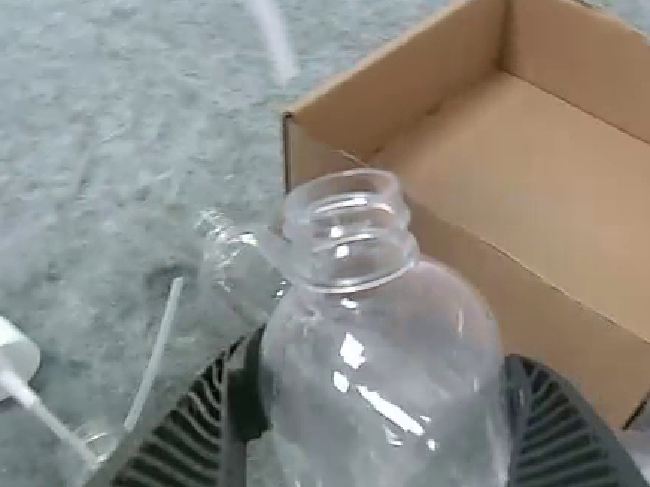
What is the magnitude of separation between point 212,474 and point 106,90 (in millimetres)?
330

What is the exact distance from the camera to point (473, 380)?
0.390 ft

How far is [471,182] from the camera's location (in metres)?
0.351

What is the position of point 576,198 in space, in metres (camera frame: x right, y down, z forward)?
(0.132, -0.023, 0.342)

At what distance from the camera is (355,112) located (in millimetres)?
328

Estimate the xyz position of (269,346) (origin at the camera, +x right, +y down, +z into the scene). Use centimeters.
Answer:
(-1.0, 1.9, 12.9)

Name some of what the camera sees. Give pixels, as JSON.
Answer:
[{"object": "clear bottle", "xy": [382, 359]}]

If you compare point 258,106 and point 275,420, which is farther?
point 258,106

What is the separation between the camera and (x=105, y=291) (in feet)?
0.956

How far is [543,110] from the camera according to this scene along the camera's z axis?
1.264ft

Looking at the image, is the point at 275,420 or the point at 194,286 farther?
the point at 194,286

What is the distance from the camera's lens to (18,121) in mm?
373

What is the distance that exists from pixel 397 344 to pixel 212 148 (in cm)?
25.9

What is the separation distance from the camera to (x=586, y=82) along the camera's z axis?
1.218ft

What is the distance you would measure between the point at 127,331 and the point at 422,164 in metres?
0.174

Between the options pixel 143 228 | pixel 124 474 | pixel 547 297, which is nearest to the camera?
pixel 124 474

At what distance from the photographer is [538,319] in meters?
0.239

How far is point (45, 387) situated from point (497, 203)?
0.219m
